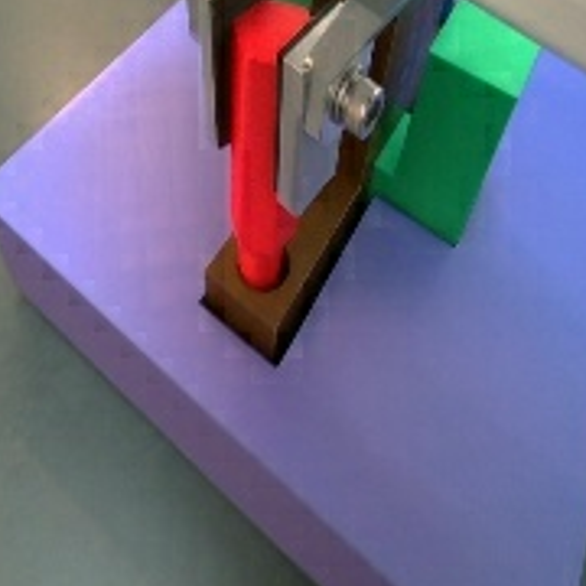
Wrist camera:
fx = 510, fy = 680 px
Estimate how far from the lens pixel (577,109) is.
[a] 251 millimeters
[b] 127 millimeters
a
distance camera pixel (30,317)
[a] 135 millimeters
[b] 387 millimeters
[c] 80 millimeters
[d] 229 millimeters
d
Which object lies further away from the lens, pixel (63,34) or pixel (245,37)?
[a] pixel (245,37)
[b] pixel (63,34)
b
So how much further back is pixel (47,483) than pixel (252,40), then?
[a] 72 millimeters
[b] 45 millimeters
a
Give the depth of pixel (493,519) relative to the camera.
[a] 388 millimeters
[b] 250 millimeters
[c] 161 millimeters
c
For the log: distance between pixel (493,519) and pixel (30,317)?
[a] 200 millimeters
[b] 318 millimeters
a
